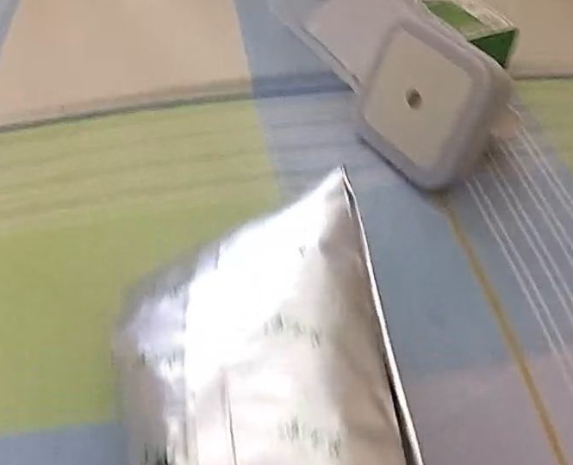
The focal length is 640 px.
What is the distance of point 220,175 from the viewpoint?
289mm

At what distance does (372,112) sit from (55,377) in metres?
0.178

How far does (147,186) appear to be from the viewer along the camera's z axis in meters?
0.284

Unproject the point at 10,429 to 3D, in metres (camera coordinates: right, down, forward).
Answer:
(-0.097, 0.065, 0.207)

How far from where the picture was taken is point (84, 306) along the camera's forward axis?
24.2 centimetres

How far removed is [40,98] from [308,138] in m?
0.143

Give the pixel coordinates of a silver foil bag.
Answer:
(277, 432)

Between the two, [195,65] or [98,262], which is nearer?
[98,262]

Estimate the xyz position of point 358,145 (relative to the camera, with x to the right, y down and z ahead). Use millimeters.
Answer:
(33, -41, 305)

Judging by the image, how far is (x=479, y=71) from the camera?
25.3 cm

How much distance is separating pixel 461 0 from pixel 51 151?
23.0 centimetres

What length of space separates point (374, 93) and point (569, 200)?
0.104 metres

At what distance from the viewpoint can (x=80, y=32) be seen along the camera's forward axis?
36.8cm

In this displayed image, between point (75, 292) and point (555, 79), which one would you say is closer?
point (75, 292)

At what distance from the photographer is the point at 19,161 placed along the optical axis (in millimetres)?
294

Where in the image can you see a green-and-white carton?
(439, 3)

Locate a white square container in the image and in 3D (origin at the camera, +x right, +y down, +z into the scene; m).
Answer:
(423, 102), at (0.058, -0.057, 0.274)

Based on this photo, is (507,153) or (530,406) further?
(507,153)

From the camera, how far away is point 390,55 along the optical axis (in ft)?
0.916

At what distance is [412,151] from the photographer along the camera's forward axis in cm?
28.3
